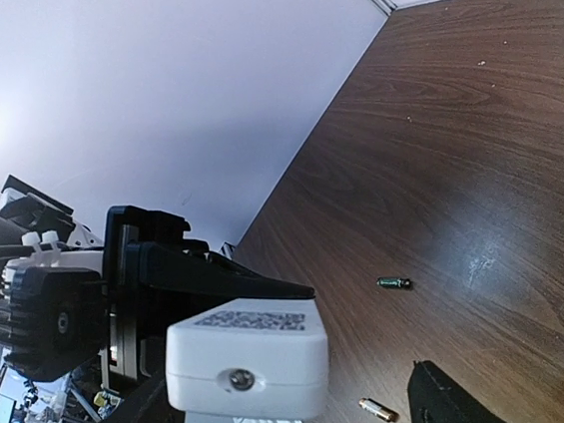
Q1. The point at (479, 269) vs the point at (516, 306): is the first one farther from the camera? Return a boolean.
A1. True

Q2. How much distance separates the camera from the point at (450, 20)? Round it.
A2. 48 cm

Q3. The point at (398, 358) and the point at (265, 252): distance? Round it.
A3. 38 cm

Q4. Quick check: how far is the point at (365, 198) from the point at (450, 20)? Round it.
A4. 37 cm

Q5. Along the viewing direction, how far away is the point at (315, 203)? Round it.
A5. 58 cm

